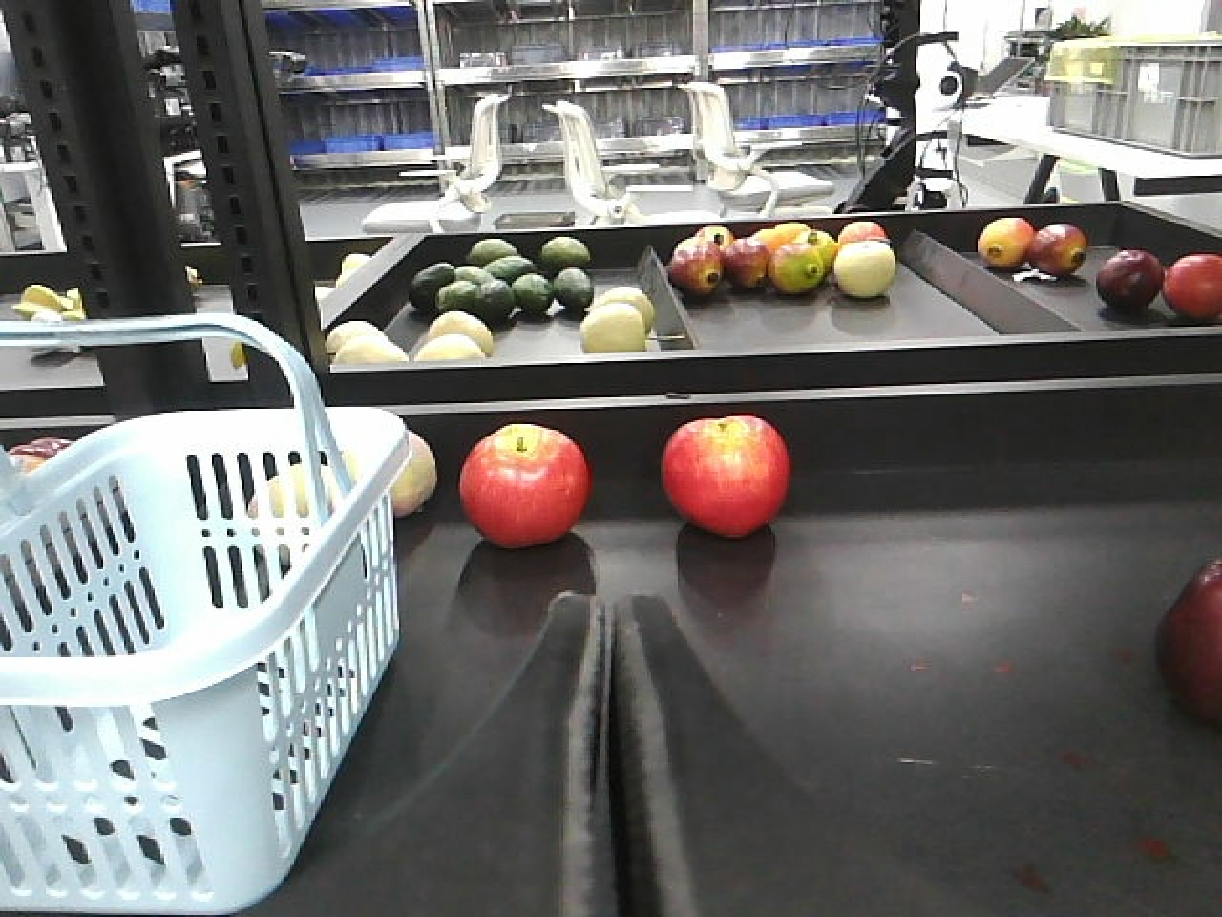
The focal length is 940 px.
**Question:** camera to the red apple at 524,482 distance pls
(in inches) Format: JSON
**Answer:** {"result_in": 26.8}

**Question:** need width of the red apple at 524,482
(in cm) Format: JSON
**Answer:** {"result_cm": 9.6}

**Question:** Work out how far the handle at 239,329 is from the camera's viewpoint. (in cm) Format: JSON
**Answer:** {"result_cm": 41.4}

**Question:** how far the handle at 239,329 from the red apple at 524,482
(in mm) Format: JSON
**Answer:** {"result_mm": 297}

